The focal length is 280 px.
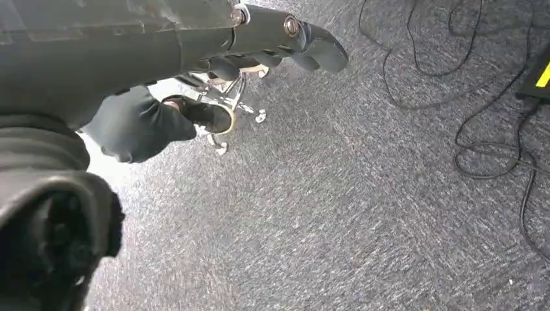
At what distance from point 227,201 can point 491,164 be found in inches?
29.73

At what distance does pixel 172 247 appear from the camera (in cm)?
110.2

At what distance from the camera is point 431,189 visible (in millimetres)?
571

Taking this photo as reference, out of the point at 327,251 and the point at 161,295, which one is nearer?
the point at 327,251

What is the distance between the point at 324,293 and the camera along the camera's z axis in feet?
2.111

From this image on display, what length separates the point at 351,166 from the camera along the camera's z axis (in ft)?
2.332

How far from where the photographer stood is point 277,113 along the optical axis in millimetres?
967

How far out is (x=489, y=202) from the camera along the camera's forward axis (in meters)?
0.501

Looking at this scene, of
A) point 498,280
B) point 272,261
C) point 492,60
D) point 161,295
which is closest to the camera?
point 498,280

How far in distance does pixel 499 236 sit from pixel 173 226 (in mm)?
1068

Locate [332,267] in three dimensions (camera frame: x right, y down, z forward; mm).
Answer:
(124, 262, 652)

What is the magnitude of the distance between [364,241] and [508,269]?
25.4 centimetres

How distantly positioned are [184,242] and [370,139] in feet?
2.582

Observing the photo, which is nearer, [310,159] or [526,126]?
[526,126]

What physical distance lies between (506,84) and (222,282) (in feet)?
2.919

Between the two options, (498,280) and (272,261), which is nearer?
(498,280)

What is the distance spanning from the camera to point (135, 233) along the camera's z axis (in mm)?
1332

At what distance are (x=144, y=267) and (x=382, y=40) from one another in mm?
1253

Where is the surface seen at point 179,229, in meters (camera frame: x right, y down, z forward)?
(-0.402, 0.293, 1.111)

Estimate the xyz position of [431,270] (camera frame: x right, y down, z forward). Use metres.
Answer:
(0.288, 0.217, 0.521)

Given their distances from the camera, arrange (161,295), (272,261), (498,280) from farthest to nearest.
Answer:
(161,295) → (272,261) → (498,280)

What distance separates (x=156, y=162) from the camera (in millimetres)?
1433

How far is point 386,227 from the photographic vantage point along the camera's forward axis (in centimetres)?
60.3
